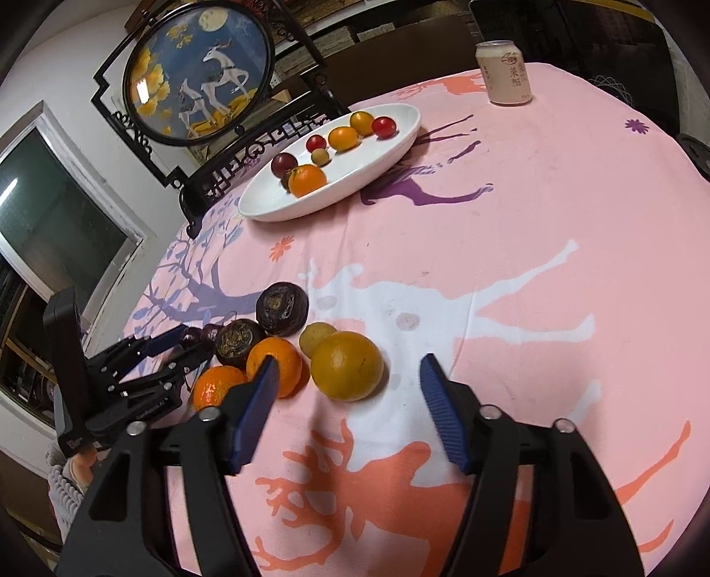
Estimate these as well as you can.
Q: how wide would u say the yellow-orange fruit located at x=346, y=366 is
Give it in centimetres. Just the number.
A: 3.8
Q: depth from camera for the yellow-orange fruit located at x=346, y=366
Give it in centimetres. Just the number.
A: 12.4
